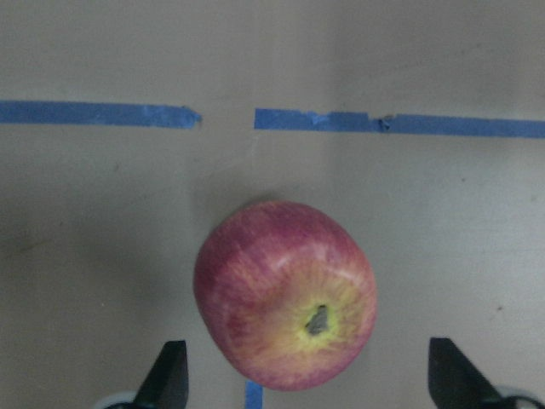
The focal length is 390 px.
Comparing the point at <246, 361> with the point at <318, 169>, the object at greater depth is the point at <318, 169>.
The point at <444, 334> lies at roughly 0.237 metres from the camera.
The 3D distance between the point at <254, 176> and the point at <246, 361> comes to 0.088 metres.
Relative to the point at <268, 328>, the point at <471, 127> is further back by 0.069 metres.
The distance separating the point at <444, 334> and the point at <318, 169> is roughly 0.129 metres.
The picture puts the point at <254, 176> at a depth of 0.198 metres.
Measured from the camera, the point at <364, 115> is 0.203 metres away.
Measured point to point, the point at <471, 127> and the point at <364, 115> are 0.063 metres apart.
